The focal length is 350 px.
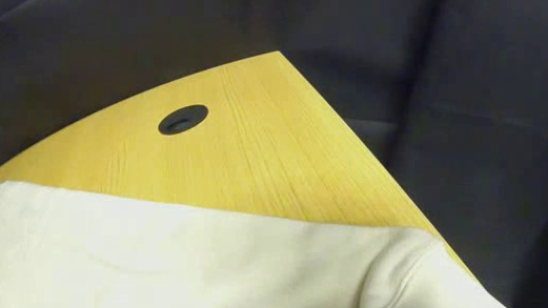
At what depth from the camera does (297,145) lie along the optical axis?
286 mm

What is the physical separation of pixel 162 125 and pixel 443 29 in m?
0.365

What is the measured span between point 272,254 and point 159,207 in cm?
11.0

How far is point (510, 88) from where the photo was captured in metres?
0.344

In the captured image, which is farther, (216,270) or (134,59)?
(134,59)

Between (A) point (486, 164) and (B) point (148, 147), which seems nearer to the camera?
(B) point (148, 147)

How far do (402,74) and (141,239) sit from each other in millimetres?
423

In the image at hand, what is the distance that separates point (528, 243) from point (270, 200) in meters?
0.481

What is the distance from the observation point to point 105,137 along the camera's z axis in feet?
1.253

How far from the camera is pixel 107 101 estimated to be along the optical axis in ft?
1.486

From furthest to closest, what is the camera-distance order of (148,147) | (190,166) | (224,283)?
(148,147)
(190,166)
(224,283)

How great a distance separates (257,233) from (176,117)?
0.223 m

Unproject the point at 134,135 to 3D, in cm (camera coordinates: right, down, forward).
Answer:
(-16.2, -3.1, 36.6)

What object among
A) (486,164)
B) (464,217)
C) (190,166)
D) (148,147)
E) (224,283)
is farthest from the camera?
(464,217)

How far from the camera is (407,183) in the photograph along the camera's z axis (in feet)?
1.736

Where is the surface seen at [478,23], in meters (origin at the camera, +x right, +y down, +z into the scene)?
(0.231, -0.201, 0.340)

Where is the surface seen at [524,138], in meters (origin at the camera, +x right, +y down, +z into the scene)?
(0.324, -0.040, 0.361)

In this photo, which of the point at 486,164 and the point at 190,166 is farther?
the point at 486,164

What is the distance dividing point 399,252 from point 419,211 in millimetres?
50

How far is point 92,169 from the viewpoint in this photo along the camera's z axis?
1.086 feet

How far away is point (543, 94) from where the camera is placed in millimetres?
316

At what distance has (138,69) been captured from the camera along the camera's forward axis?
43.6 centimetres

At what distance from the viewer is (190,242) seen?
0.704 ft
